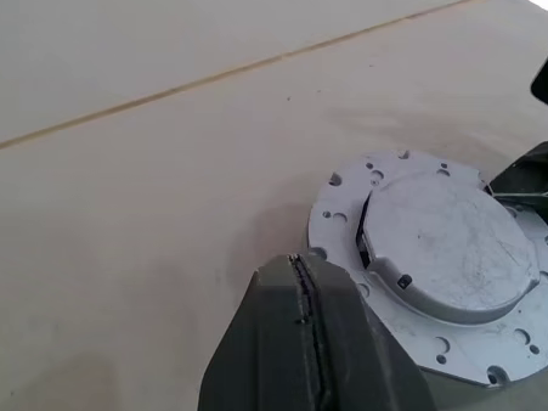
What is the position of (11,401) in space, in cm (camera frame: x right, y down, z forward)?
(-7.2, 5.4, 12.3)

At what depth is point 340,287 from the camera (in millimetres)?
76

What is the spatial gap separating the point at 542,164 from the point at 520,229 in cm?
3.2

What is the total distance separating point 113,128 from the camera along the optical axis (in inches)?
8.44

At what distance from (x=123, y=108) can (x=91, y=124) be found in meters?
0.020

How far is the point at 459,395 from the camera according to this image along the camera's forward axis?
15.2 centimetres

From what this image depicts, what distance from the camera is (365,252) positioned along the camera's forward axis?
0.155 metres

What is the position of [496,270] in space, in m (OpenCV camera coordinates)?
(0.070, 0.021, 0.152)

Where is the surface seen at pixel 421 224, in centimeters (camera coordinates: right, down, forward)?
(4.8, 0.6, 16.0)

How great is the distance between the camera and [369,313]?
7.2cm

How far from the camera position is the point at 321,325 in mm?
68

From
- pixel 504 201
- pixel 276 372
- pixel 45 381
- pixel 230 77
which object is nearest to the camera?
pixel 276 372

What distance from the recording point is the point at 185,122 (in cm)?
22.9

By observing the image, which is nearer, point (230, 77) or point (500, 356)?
point (500, 356)

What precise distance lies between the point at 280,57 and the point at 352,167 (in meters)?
0.138

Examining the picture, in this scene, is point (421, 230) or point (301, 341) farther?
point (421, 230)

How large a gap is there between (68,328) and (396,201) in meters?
0.115

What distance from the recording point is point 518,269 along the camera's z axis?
15.3cm

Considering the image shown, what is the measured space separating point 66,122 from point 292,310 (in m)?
0.177

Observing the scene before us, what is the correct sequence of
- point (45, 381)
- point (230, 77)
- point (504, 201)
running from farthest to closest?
1. point (230, 77)
2. point (504, 201)
3. point (45, 381)

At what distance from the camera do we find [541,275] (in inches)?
6.42

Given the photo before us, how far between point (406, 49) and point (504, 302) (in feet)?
0.840

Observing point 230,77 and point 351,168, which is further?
point 230,77
